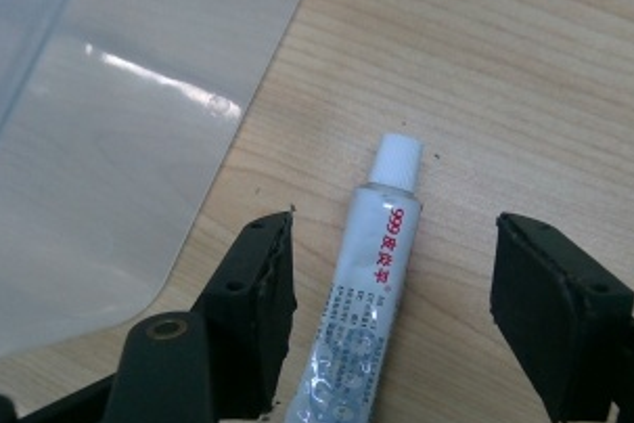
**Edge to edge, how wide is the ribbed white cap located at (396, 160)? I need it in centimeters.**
1.3 centimeters

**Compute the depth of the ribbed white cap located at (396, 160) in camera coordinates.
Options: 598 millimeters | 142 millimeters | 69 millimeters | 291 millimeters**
142 millimeters

